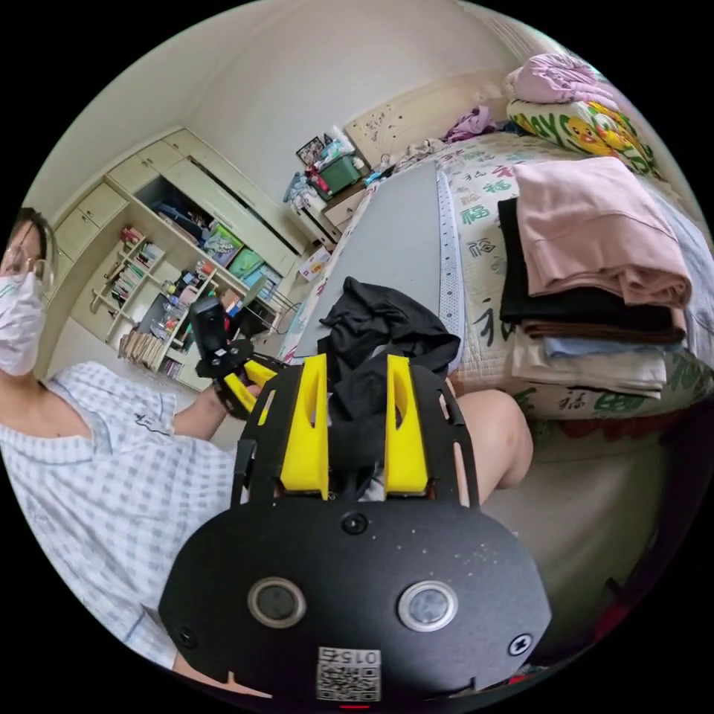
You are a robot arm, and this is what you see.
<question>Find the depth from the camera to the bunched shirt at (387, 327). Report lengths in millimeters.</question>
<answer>Roughly 436 millimeters.</answer>
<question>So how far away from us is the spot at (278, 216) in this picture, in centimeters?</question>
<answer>Roughly 230.3 centimeters.</answer>
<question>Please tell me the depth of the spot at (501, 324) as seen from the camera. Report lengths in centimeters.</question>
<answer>Roughly 30.5 centimeters.</answer>
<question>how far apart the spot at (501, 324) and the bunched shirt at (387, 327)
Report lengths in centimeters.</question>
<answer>Roughly 22.6 centimeters.</answer>
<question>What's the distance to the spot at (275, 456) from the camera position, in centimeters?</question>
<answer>Roughly 6.5 centimeters.</answer>
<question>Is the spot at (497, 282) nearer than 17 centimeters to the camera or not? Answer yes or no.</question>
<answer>No.</answer>
